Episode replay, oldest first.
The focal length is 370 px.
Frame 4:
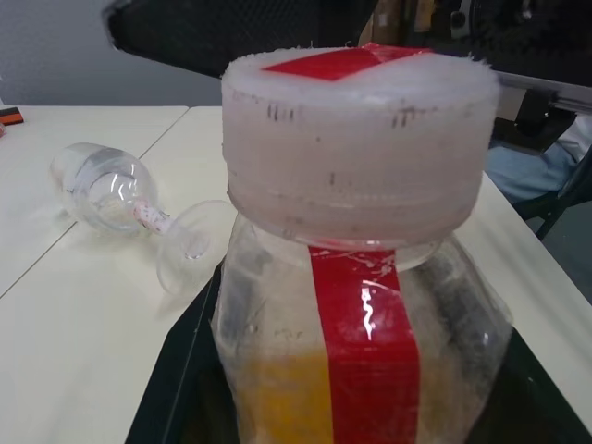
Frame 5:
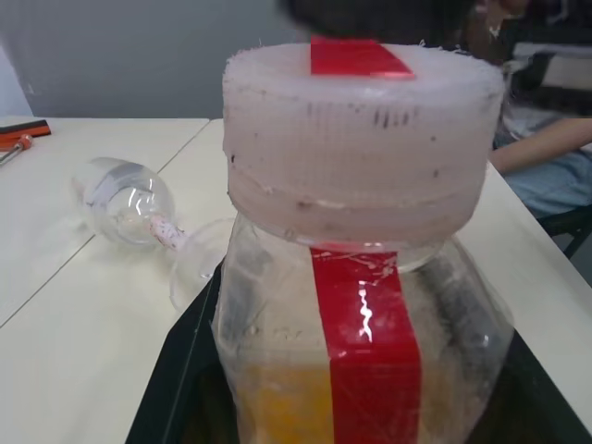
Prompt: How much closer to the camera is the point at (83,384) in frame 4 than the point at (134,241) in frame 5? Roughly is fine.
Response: 76 millimeters.

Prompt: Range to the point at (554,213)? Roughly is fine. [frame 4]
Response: 937 millimeters.

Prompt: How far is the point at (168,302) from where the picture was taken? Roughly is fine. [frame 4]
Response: 239 millimeters.

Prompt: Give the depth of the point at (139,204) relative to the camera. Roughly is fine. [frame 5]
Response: 268 millimeters.

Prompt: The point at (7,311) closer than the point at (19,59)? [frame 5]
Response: Yes.

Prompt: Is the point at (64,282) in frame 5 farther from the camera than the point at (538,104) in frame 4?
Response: Yes.

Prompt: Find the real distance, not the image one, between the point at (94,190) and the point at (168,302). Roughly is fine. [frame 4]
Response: 100 millimeters.

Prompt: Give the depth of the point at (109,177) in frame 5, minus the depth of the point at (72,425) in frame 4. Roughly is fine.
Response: 88 millimeters.

